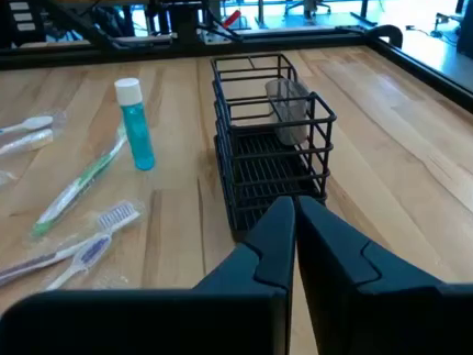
Q: For someone behind the camera facing the same way, is the white-capped blue bottle seen at (130, 97) on their right-hand side?
[A] no [B] yes
A: A
Q: Which side of centre, right or left, is the only one the white-capped blue bottle seen at (130, 97) is present in?
[A] left [B] right
A: A
